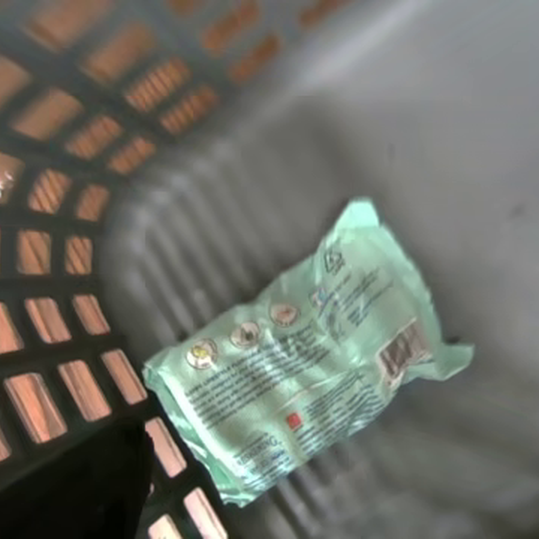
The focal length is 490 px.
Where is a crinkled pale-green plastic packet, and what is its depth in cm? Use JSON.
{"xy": [285, 376], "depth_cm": 19.8}
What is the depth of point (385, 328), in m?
0.20
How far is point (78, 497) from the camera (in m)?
0.07
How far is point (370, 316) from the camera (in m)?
0.20
